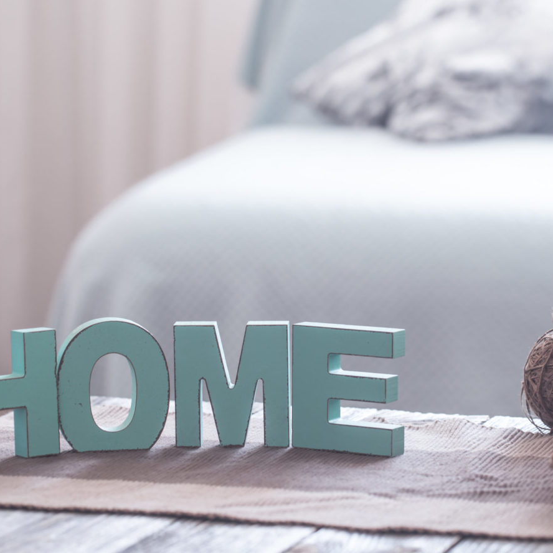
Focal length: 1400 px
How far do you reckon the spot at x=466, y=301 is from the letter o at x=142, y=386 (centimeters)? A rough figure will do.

52 cm

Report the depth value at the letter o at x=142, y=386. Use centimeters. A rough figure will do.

Roughly 105 cm from the viewpoint.

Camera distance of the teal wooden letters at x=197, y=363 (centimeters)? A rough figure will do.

That's 106 cm.

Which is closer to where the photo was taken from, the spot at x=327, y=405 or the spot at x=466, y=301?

The spot at x=327, y=405 sits closer.

